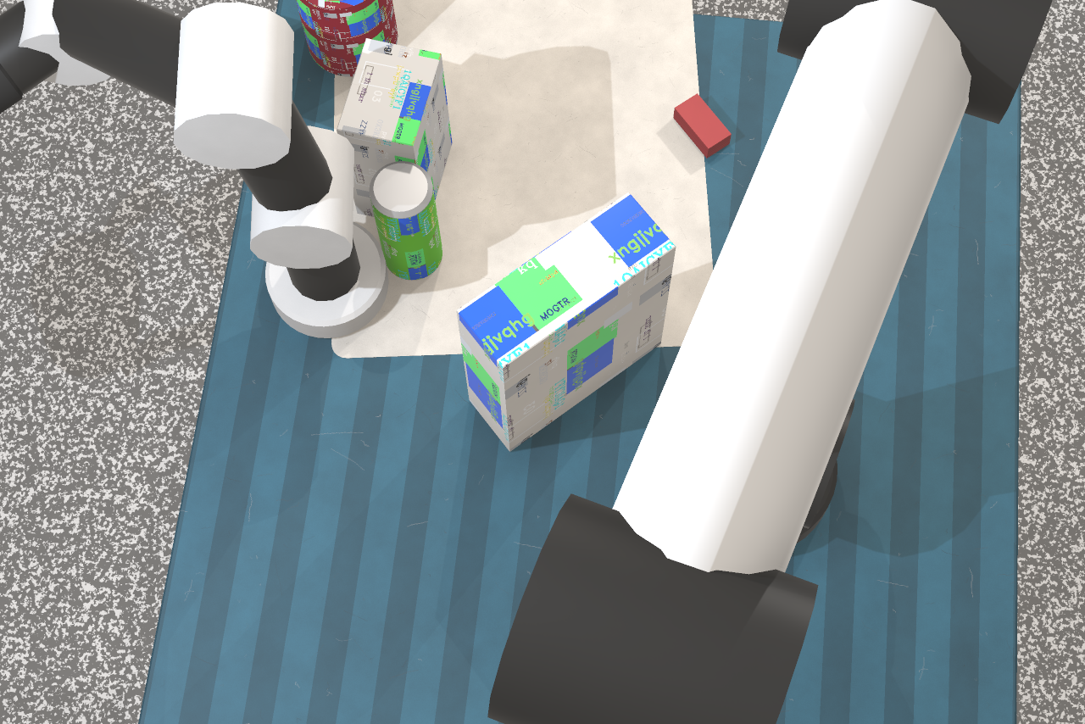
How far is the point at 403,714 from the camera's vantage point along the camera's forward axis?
1.362 m

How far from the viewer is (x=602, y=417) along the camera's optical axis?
1453mm

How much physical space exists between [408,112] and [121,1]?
9.62 inches

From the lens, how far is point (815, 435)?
760 mm

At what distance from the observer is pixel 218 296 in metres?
2.418

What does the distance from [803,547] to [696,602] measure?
0.712m

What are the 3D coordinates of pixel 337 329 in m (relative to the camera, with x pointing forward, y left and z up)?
(1.461, 0.179, 0.028)

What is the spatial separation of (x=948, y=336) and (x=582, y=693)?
851 millimetres

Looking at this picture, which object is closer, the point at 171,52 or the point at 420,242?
the point at 171,52

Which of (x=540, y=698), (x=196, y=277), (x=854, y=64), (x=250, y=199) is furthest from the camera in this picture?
(x=196, y=277)

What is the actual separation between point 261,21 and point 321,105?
40.9cm

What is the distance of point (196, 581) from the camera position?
140.3 cm

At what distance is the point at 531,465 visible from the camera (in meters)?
1.438

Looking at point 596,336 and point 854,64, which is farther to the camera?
point 596,336

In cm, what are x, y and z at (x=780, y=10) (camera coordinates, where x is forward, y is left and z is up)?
(258.4, -36.7, 54.2)

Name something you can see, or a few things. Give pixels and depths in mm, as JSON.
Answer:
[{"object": "can", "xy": [406, 219], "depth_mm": 1383}]

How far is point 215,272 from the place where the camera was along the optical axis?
243.2 cm

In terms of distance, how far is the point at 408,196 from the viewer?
138.2cm
